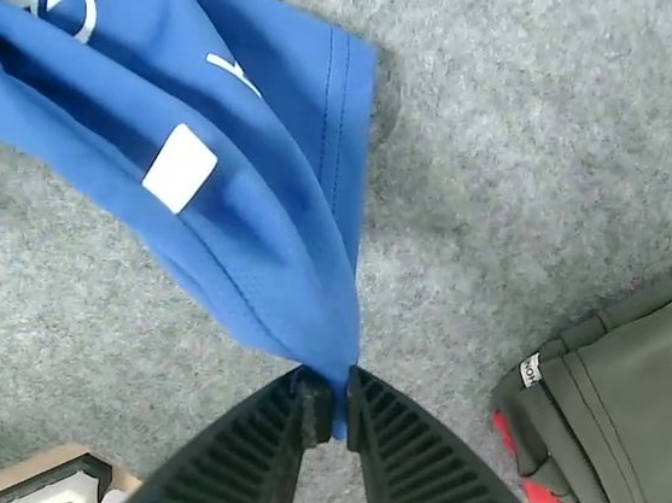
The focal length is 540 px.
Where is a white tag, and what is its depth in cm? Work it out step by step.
Location: (183, 163)
Edge pixels: (156, 196), (201, 141)
Apparent size = sqrt((201 - 156)^2 + (196 - 141)^2) = 71 px
Real size: about 2.0 cm
Distance from the camera = focal length * real size / apparent size = 540 * 2.0 / 71 = 15.2 cm
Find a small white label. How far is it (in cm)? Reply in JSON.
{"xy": [529, 368], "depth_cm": 24.9}
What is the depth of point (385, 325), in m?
0.253
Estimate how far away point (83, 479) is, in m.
0.247
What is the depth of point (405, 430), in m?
0.108
